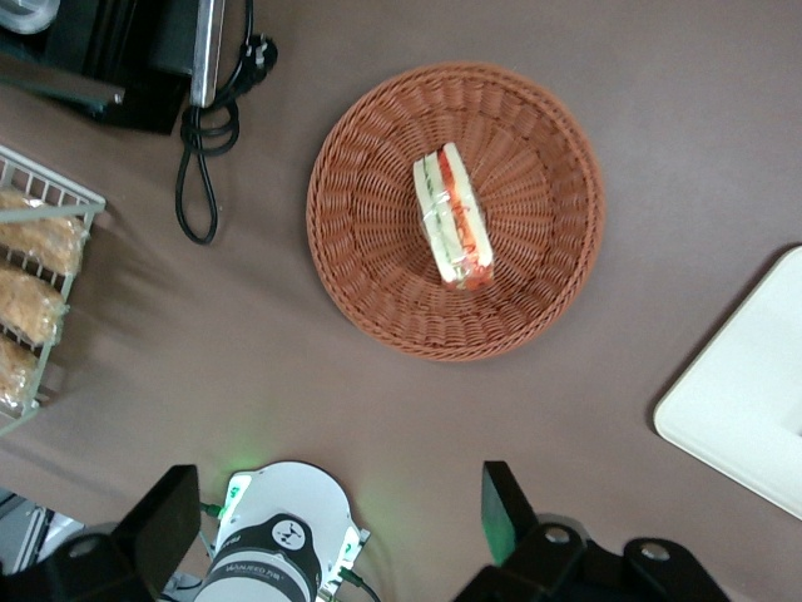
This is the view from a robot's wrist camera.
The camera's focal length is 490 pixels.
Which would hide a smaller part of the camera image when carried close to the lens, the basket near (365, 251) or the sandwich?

the sandwich

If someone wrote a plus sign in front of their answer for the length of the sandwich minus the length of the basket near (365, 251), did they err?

yes

